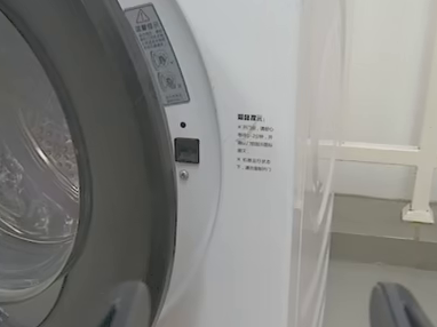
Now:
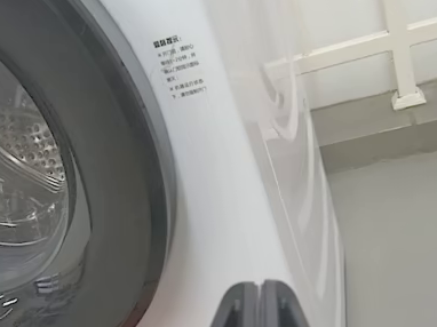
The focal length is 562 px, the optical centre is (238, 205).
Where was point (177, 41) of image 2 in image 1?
[260, 121]
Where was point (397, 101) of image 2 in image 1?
[407, 212]
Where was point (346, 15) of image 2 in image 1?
[382, 120]
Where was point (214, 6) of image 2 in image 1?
[302, 101]
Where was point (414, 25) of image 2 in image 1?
out of view
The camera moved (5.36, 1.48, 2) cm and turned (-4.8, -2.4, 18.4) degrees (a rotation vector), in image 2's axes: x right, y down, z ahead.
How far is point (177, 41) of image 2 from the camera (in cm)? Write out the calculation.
Same point in image 1: (260, 121)
Lens distortion: small
Corrected for the turn = (260, 121) rotated by (4.8, 2.4, -18.4) degrees = (248, 66)
Shift in x = 248 - 177 = 71 px
Pixels from centre = 248 - 238 = 10 px
Depth = (focal length · move right - pixels from centre · move ahead) / shift = (562 · 5.36 - 10 · 2) / 71 = (3012.32 - 20) / 71 = 2992.32 / 71 = 42.1 cm
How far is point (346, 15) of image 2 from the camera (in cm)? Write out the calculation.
Same point in image 1: (382, 120)
Lens distortion: small
Corrected for the turn = (382, 120) rotated by (4.8, 2.4, -18.4) degrees = (367, 24)
Shift in x = 367 - 346 = 21 px
Pixels from centre = 367 - 238 = 129 px
Depth = (focal length · move right - pixels from centre · move ahead) / shift = (562 · 5.36 - 129 · 2) / 21 = (3012.32 - 258) / 21 = 2754.32 / 21 = 131.2 cm
